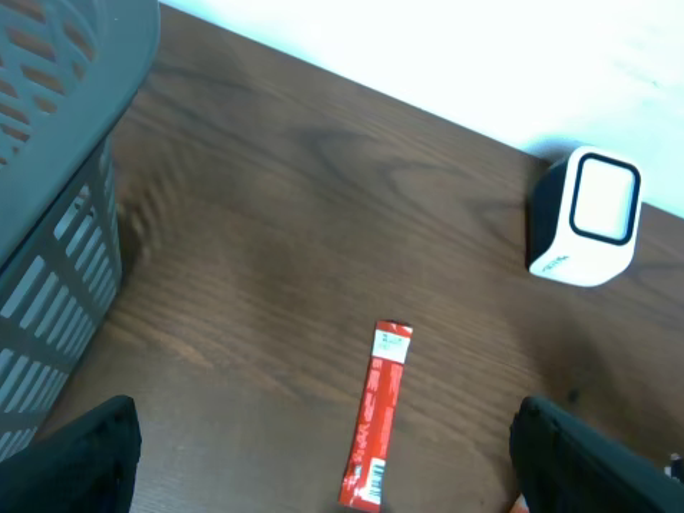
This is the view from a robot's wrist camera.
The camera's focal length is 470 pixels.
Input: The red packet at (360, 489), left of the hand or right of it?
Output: Right.
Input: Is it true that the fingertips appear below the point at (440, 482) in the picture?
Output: No.
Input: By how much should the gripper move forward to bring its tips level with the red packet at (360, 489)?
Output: Estimated 185 mm.
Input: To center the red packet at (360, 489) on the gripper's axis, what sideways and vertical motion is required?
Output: The gripper should go 30 mm right and 265 mm down.
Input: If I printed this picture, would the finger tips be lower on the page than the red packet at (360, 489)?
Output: No.
